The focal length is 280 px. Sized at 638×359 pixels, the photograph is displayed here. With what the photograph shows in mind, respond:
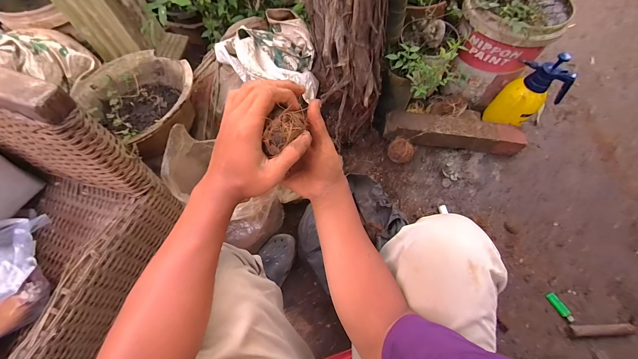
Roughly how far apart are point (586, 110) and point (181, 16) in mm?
1611

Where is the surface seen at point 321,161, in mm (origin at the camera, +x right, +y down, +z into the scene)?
(3, -23, 362)

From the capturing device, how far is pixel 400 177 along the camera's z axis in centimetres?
95.4

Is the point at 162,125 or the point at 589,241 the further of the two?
the point at 589,241

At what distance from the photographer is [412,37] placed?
37.23 inches

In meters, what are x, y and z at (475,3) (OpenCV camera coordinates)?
(0.470, -0.527, 0.831)

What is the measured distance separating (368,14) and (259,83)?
446 mm

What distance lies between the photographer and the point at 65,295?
434mm

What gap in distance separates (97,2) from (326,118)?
68.2 cm

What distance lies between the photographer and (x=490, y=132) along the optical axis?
0.94 meters

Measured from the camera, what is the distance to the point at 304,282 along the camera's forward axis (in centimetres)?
82.7

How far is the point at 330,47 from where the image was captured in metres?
0.68

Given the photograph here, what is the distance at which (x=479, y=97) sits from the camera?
3.324 feet

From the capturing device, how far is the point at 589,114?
1031 millimetres

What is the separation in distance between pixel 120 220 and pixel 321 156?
0.40 metres

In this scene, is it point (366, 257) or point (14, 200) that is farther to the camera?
point (14, 200)

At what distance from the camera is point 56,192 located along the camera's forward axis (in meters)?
0.58

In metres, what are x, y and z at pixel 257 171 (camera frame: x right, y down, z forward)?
(-0.066, -0.009, 0.300)

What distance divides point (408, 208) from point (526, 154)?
0.49 meters

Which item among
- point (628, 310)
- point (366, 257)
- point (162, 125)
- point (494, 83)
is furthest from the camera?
point (494, 83)

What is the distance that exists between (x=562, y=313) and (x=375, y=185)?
593mm

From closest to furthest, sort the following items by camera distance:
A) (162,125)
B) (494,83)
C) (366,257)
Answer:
(366,257), (162,125), (494,83)

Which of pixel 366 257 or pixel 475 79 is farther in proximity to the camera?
pixel 475 79
